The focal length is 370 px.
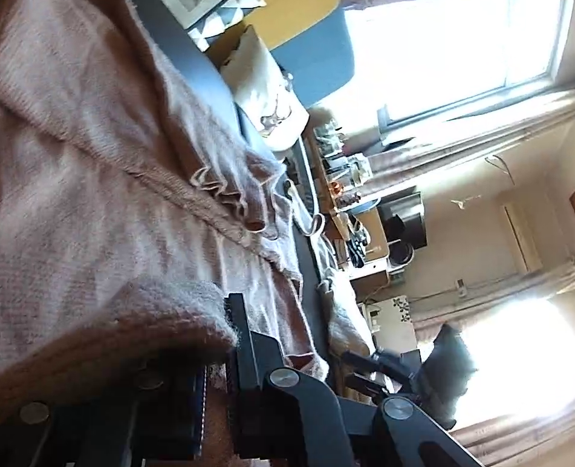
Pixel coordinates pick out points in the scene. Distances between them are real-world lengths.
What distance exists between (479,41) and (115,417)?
2.11 m

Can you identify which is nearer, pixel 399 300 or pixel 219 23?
pixel 219 23

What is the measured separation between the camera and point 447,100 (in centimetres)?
205.9

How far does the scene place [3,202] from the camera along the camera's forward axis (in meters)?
0.13

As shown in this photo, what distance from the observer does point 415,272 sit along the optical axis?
10.650 ft

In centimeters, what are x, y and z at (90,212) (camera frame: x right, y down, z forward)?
(-11.1, -1.1, 18.9)

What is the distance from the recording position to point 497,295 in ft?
9.71

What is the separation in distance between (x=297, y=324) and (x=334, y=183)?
4.733ft

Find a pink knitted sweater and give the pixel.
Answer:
(66, 199)

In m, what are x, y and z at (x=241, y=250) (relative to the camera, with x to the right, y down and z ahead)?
(-0.048, 0.018, 0.387)

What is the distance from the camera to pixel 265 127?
1.16 m

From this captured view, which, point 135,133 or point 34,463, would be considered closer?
point 34,463

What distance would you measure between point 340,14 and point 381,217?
2.07m

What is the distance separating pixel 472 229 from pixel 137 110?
342.3cm

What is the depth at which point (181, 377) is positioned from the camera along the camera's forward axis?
0.08 metres

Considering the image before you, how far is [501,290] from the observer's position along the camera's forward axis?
2.96 metres

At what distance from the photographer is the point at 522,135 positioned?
2.04 m

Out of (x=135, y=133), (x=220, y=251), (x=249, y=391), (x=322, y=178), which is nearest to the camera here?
(x=249, y=391)

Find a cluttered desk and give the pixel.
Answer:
(355, 217)
